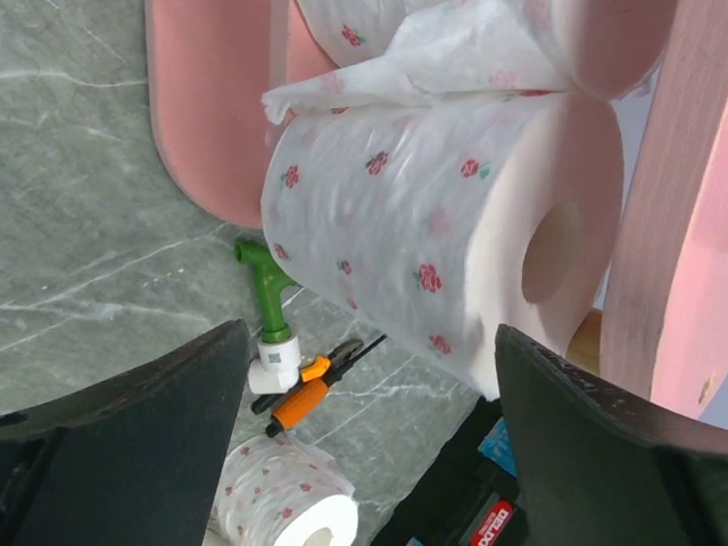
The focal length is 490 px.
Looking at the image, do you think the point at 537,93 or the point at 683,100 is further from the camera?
the point at 537,93

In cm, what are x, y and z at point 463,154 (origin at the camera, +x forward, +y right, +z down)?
(14.7, 3.0, -3.6)

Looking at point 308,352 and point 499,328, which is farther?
point 308,352

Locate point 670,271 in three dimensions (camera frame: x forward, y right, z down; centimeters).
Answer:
(11.0, 7.2, 0.0)

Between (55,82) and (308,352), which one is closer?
(55,82)

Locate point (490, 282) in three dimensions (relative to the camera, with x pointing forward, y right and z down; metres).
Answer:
(0.152, 0.040, 0.003)

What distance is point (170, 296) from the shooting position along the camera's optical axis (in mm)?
416

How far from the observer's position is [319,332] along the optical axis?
53.9 cm

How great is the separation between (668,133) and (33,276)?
1.257ft

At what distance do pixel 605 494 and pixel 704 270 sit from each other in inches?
3.33

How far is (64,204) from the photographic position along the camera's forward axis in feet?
1.135

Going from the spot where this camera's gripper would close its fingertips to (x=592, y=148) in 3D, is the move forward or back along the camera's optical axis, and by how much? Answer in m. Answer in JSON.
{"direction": "forward", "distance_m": 0.020}

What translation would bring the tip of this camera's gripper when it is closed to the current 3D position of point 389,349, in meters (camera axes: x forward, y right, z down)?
(0.481, 0.031, 0.080)

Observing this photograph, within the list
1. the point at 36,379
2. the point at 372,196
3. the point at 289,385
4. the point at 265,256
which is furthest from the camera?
the point at 289,385

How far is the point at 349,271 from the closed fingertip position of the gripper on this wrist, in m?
0.041

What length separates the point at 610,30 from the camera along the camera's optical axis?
0.149 meters

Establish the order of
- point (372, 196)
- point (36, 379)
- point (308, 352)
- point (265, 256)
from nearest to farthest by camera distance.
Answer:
1. point (372, 196)
2. point (36, 379)
3. point (265, 256)
4. point (308, 352)

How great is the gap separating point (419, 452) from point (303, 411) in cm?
31.6

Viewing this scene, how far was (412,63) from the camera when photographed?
0.154m

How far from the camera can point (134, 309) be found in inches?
15.78

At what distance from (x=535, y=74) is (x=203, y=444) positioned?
0.139 meters

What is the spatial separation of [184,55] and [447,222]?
276 mm

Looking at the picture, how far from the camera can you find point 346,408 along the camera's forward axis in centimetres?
60.9

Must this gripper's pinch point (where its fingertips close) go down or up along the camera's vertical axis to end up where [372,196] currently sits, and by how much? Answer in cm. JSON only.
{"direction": "up", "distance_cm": 4.5}

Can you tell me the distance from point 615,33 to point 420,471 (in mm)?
736

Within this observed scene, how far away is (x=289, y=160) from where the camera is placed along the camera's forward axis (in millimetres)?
207

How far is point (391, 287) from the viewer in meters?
0.168
